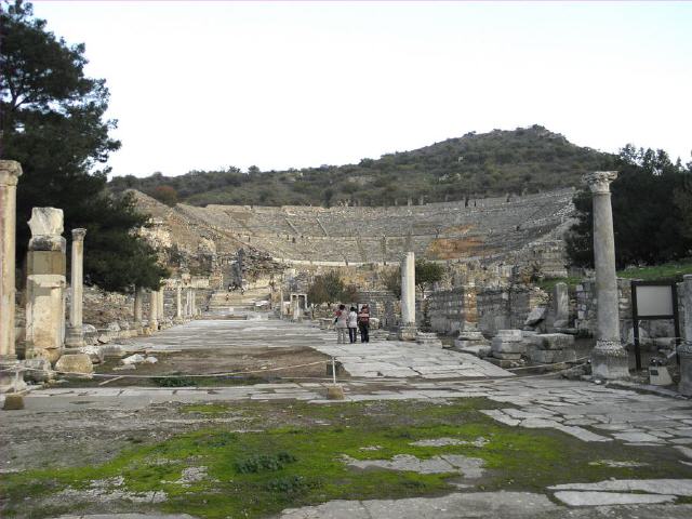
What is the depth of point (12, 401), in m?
8.055
